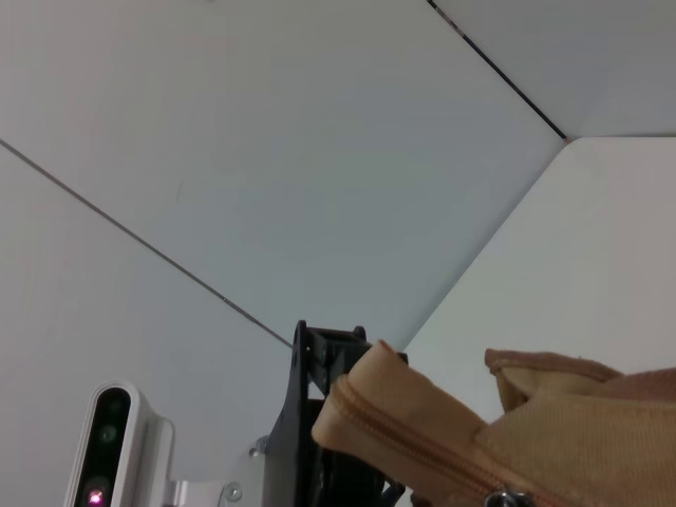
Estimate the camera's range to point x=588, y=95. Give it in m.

0.666

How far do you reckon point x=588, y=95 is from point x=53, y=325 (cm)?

60.3

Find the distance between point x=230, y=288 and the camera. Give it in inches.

27.9

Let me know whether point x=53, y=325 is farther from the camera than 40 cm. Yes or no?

Yes

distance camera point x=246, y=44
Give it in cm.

66.6

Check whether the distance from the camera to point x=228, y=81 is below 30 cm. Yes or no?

No

